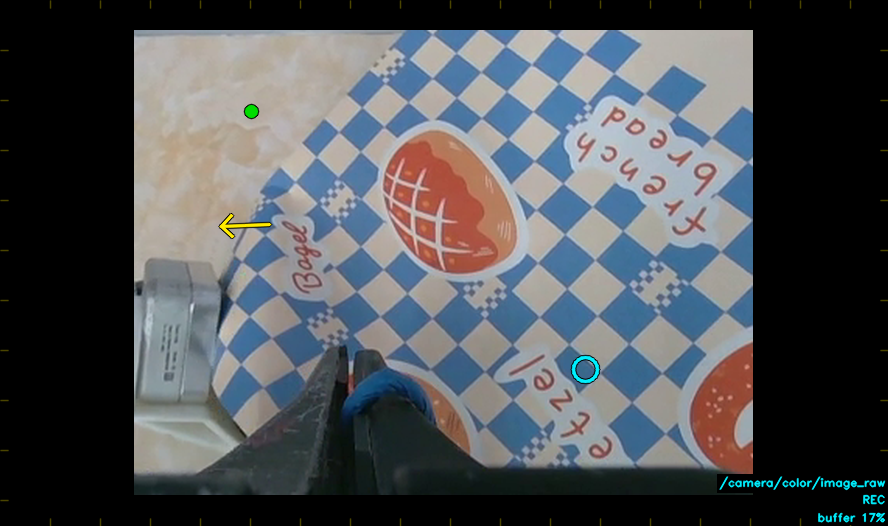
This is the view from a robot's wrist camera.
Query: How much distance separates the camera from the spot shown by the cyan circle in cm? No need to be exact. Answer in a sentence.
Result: The scene depth at the spot shown by the cyan circle is 19cm.
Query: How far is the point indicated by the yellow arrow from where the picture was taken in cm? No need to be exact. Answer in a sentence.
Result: The range from the camera to the point indicated by the yellow arrow is 38cm.
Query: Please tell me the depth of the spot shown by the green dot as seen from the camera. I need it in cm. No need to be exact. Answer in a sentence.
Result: Along the camera's viewing axis, the spot shown by the green dot is 39cm out.
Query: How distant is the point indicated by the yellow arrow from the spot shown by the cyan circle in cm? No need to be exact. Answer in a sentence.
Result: The 3D distance between the spot shown by the cyan circle and the point indicated by the yellow arrow comes to 27cm.
